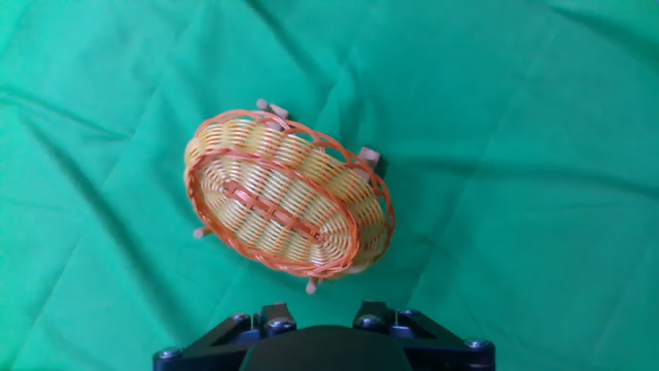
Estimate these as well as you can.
Distance of point 594,175 from the lens?
approximately 0.512 m

How far is point 508,149 from where the picture was taken?
approximately 0.516 m

What distance is point 488,301 from the camera at?
approximately 0.516 m

Point 202,36 is how far from the camera?
approximately 0.530 m

Give the 3D distance separating point 615,176 and point 263,93.
approximately 0.399 m

What's the range from the camera to point 263,93?
approximately 0.528 m

